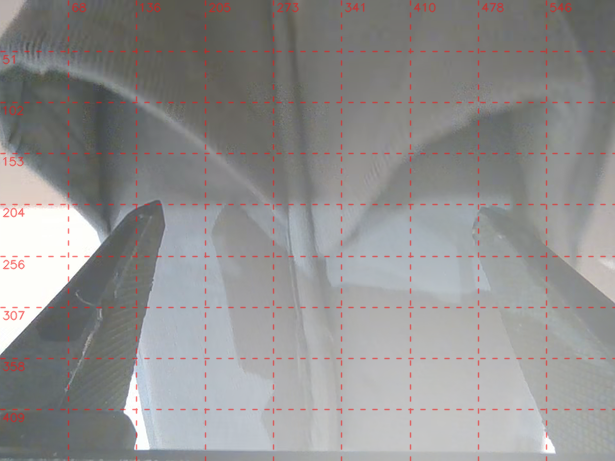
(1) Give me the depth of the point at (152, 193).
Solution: Close to 5.6in.
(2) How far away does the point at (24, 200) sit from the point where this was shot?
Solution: Depth: 7.2in.
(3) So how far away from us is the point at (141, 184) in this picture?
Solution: It's roughly 5.5in from the lens.
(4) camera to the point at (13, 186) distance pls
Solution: The point at (13, 186) sits about 7.3in away.
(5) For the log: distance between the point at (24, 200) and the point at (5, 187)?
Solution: Close to 0.6in.
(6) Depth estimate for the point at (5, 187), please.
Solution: It's roughly 7.4in from the lens.
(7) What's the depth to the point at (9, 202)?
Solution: Roughly 7.3in.
